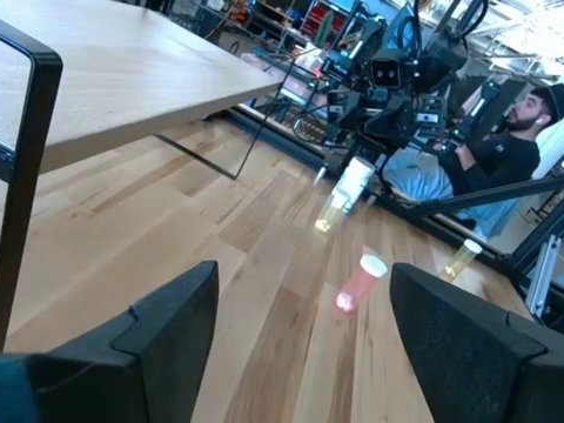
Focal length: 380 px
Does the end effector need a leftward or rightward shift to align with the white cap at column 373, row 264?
right

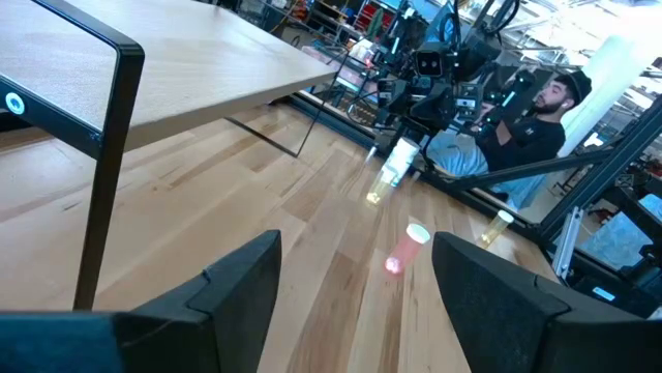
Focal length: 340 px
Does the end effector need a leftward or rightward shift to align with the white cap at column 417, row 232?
right

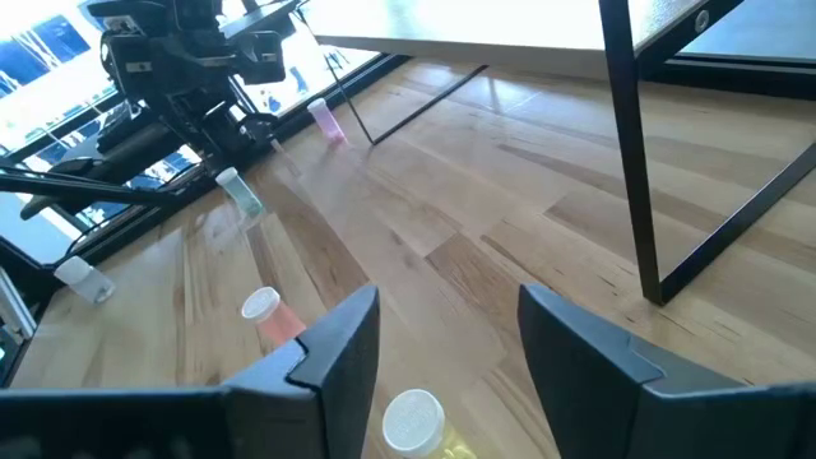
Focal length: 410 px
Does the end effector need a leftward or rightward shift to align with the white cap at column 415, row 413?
left

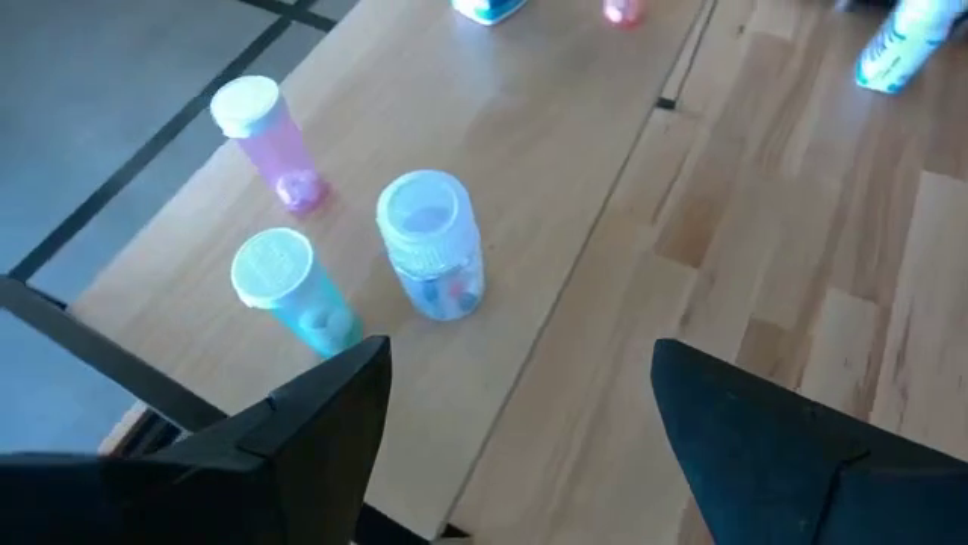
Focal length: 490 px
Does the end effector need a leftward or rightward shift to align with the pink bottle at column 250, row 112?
left

